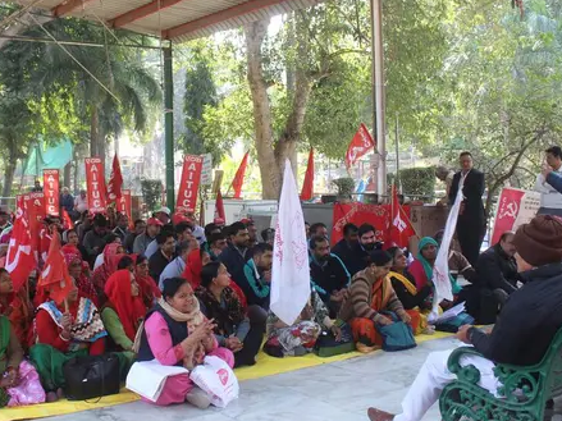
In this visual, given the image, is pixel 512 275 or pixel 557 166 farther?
pixel 512 275

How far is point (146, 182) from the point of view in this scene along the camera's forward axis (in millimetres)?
30636

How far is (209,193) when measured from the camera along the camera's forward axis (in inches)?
833

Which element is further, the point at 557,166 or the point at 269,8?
the point at 269,8

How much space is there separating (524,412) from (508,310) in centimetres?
50

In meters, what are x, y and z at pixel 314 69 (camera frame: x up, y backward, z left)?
(3.21, -16.60, -0.76)

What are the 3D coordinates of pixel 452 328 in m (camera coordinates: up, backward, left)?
(-1.21, -7.54, -1.76)

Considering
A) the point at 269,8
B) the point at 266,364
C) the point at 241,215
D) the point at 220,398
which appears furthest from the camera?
the point at 241,215

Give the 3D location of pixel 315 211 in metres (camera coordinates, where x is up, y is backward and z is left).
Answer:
(-0.02, -12.26, -0.58)

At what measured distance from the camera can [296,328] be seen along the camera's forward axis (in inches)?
259

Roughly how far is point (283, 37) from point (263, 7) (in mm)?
6121

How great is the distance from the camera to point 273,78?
17.5 metres

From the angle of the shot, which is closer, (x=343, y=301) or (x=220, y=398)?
(x=220, y=398)

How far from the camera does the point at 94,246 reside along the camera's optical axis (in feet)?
30.5

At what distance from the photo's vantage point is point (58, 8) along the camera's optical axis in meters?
11.9

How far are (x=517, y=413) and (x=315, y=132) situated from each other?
1453cm

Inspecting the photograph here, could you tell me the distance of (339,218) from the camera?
10229 mm

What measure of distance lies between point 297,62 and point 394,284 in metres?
9.96

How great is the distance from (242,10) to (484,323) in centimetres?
654

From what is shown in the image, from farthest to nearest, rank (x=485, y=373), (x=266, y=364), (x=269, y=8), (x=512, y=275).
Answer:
(x=269, y=8) > (x=512, y=275) > (x=266, y=364) > (x=485, y=373)

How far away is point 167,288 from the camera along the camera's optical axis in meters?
5.10

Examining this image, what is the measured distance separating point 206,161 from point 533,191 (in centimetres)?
472

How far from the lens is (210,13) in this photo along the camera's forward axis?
1228 cm
